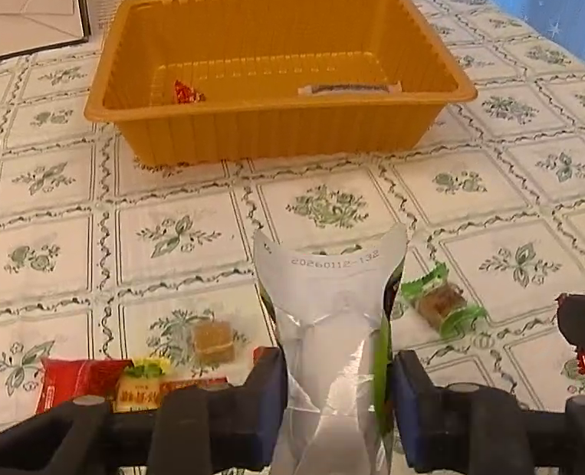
Along the viewing direction, how far away is point (x=311, y=135) (inches)? A rough figure will do. Digits only. Answer: 16
How distant is point (x=311, y=135) from point (x=323, y=342) (inches)? A rough figure will do. Digits only. Answer: 11
Estimate how far point (x=8, y=5) lies from point (x=567, y=187) in the physical scene. Answer in inches. A rough figure will do. Digits only. Answer: 23
Is it point (x=567, y=187) or point (x=156, y=335) that's closer to the camera? Answer: point (x=156, y=335)
Estimate the distance that separates point (x=383, y=83) and point (x=156, y=335). Answer in inches. A rough figure will do. Digits only. Answer: 13
Please report the distance between the lens and point (x=323, y=342). Answer in inches. A rough figure will do. Digits only. Answer: 6
